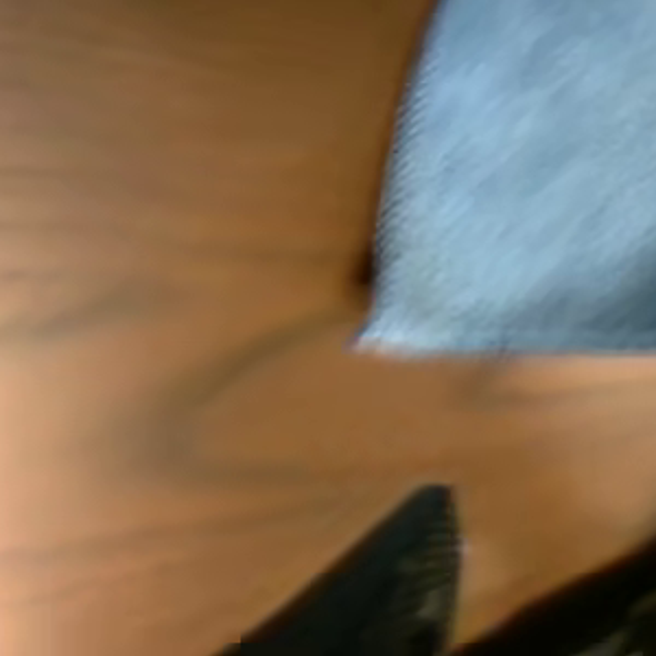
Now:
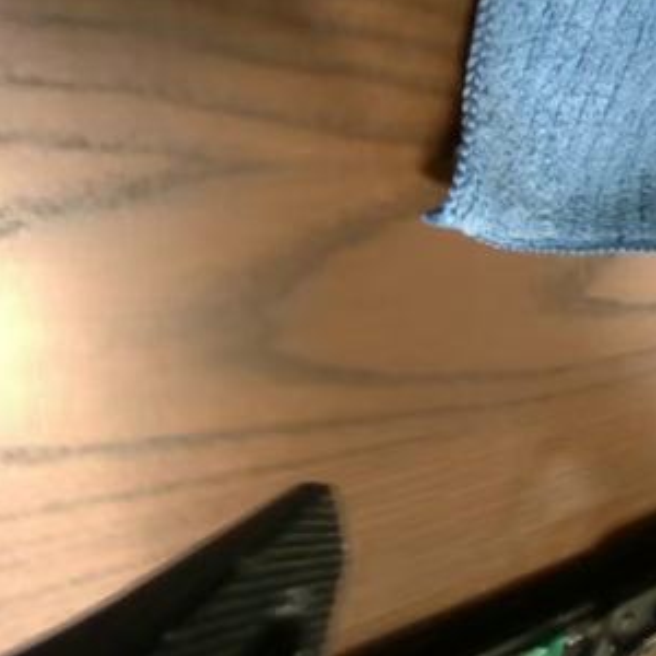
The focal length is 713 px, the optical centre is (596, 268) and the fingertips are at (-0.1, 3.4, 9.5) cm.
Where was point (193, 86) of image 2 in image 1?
[121, 225]
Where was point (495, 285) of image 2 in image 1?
[403, 387]
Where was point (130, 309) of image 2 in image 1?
[47, 426]
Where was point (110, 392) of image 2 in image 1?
[18, 505]
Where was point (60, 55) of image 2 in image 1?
out of view
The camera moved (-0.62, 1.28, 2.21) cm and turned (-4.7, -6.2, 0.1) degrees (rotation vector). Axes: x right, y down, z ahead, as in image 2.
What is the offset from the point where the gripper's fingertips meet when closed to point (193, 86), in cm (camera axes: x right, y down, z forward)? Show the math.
Match in image 1: (121, 225)
Lens distortion: small
With the camera's turn undone = (121, 225) rotated by (4.7, 6.2, -0.1) degrees = (222, 171)
Shift in y = 171 - 86 = 85 px
Pixels from centre = 171 - 268 = -97 px
Depth = (focal length * move down - pixels from centre * move ahead) / shift = (713 * 1.28 - (-97) * 2.21) / 85 = (912.64 - (-214.37)) / 85 = 1127.01 / 85 = 13.3 cm
Right of the camera = (x - centre x) * depth / focal length = (193 - 596) * 13.3 / 713 = -7.5 cm
Down from the camera = (y - centre y) * depth / focal length = (86 - 268) * 13.3 / 713 = -3.4 cm
Offset = (right, down, depth) - fingertips = (-7.5, -3.4, 13.3) - (-0.1, 3.4, 9.5) = (-7.4, -6.8, 3.8) cm
Is that point where the fingertips would close? no
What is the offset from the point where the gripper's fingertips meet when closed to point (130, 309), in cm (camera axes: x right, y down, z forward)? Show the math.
Match in image 1: (47, 426)
Lens distortion: small
With the camera's turn undone = (47, 426) rotated by (4.7, 6.2, -0.1) degrees = (167, 357)
Shift in y = 357 - 309 = 48 px
Pixels from centre = 357 - 268 = 89 px
Depth = (focal length * move down - pixels from centre * move ahead) / shift = (713 * 1.28 - 89 * 2.21) / 48 = (912.64 - 196.69) / 48 = 715.95 / 48 = 14.9 cm
Right of the camera ≈ -9.9 cm
Down from the camera ≈ 0.9 cm
Offset = (right, down, depth) - fingertips = (-9.9, 0.9, 14.9) - (-0.1, 3.4, 9.5) = (-9.8, -2.5, 5.4) cm
Is that point where the fingertips would close? no
